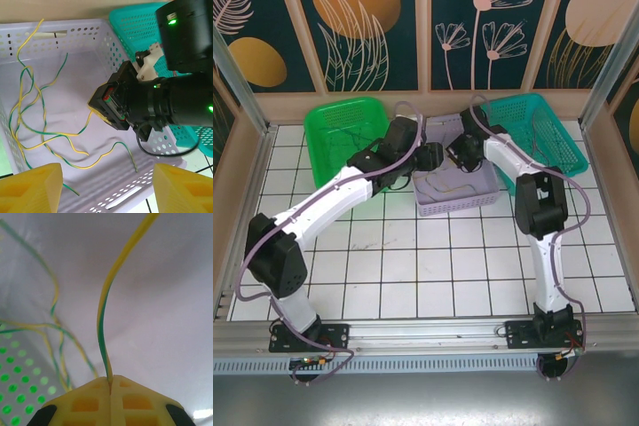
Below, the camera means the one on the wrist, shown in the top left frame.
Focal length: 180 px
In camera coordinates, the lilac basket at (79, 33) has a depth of 371 millimeters.
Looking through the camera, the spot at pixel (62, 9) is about 414 millimeters away.
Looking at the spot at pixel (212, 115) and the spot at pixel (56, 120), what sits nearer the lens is the spot at pixel (212, 115).
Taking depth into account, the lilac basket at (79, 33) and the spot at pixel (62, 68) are 83 millimeters apart.
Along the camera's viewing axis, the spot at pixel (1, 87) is 320 millimeters out.
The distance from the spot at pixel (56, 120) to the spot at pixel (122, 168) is 157 millimeters.
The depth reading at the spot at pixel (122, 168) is 342 millimeters.
